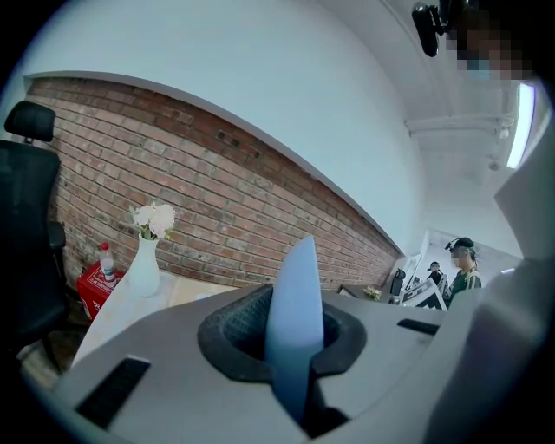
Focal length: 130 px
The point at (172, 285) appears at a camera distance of 39 centimetres.
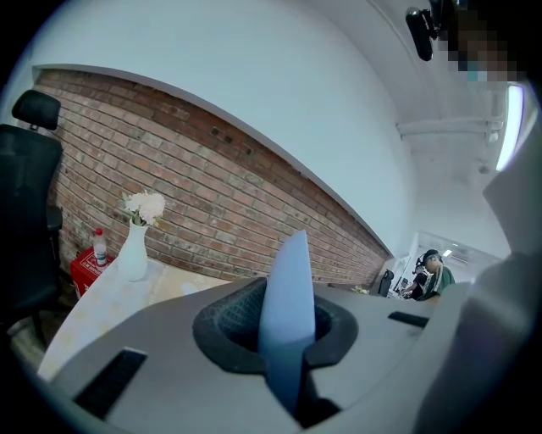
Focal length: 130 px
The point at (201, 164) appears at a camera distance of 56 centimetres.
